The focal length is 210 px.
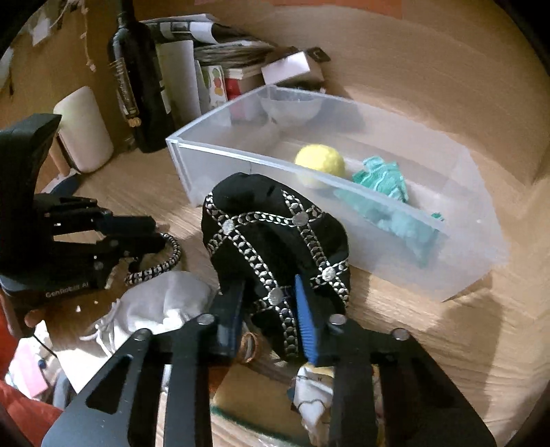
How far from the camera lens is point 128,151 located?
30.0 centimetres

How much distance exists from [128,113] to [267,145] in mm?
214

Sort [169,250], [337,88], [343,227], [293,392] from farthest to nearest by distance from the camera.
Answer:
[337,88] → [169,250] → [343,227] → [293,392]

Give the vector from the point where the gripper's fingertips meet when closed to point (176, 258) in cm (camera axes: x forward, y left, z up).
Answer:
(2.0, 7.2, 1.3)

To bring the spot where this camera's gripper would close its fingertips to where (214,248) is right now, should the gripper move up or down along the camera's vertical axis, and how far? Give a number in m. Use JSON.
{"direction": "up", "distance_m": 0.025}

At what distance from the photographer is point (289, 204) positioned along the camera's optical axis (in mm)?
108

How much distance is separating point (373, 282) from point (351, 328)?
0.286 ft

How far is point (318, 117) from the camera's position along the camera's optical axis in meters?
0.225

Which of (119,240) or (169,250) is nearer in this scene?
(119,240)

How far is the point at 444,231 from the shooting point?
8.1 centimetres

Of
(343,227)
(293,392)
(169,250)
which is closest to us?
(293,392)

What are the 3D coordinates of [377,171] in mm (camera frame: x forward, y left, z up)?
(176, -101, 53)

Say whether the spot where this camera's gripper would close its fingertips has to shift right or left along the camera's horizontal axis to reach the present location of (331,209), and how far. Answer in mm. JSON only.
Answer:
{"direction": "right", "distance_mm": 34}

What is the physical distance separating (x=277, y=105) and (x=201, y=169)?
15.5cm

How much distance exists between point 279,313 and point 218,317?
0.035 metres

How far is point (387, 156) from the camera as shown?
0.215 m

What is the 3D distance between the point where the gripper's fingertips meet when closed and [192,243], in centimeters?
8.5

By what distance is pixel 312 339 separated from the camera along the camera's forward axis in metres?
0.070

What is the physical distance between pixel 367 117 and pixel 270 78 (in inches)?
5.99

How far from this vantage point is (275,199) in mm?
109

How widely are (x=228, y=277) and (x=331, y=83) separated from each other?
333mm

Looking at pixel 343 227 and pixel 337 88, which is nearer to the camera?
pixel 343 227

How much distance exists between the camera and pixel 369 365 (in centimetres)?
5.1

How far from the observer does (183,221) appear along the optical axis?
0.624 feet

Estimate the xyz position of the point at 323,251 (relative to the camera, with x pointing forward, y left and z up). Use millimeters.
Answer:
(112, -29, -12)

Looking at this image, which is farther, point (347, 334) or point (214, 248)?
point (214, 248)

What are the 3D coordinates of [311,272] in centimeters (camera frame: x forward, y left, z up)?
(11.2, -2.3, -2.4)
